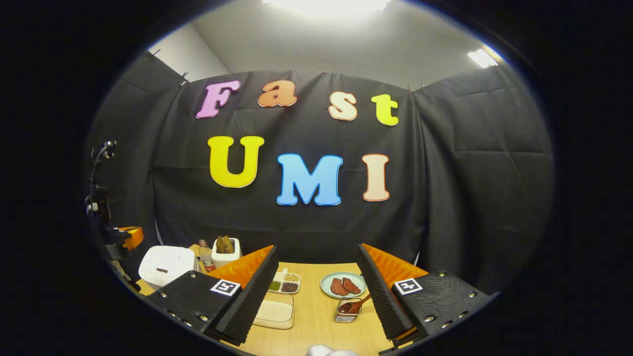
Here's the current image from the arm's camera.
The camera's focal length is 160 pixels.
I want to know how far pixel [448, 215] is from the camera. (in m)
0.653 m.
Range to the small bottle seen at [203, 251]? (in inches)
17.9 in.
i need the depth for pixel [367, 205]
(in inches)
33.8 in.
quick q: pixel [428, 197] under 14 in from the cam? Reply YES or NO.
NO.
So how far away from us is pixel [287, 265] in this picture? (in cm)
69.3 cm.
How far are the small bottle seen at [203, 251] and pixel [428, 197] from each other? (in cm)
122.8 cm.
